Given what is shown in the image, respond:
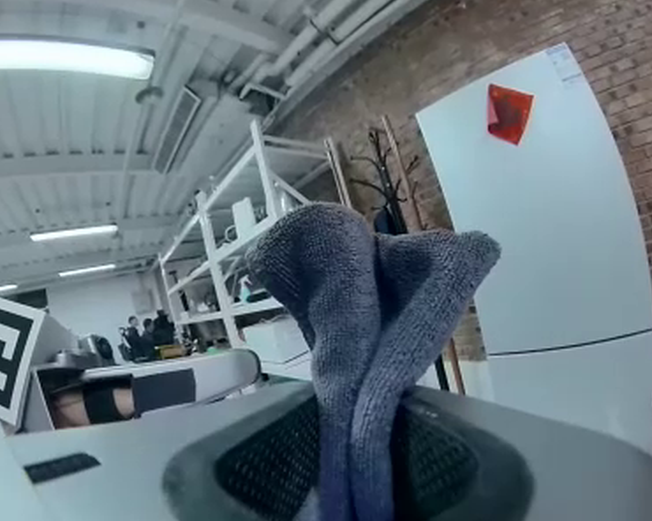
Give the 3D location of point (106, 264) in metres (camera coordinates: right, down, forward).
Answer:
(-3.911, 0.100, 4.124)

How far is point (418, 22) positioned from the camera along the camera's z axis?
122.6 cm

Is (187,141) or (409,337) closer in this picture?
(409,337)

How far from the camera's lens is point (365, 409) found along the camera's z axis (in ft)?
0.259

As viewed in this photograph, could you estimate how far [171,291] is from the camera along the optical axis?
3204 mm

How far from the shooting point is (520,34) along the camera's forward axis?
0.876 metres

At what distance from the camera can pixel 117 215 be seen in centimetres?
365.2

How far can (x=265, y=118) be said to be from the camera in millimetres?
2083

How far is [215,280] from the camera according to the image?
78.57 inches

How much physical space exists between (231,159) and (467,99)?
2.476m

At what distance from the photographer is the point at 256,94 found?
1.869m

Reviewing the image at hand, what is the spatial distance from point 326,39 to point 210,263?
5.828 ft

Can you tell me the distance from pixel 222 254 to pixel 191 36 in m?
1.551

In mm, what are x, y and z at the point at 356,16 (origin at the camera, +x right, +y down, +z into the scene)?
(145, -1436, 1227)

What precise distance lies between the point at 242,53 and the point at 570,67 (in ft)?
6.878

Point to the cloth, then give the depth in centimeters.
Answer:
[365,326], 8.7 centimeters

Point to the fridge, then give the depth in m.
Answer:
(550,238), 0.579 m

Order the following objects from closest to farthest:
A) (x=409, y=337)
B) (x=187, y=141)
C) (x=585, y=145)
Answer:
(x=409, y=337), (x=585, y=145), (x=187, y=141)

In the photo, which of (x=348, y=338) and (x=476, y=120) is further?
(x=476, y=120)
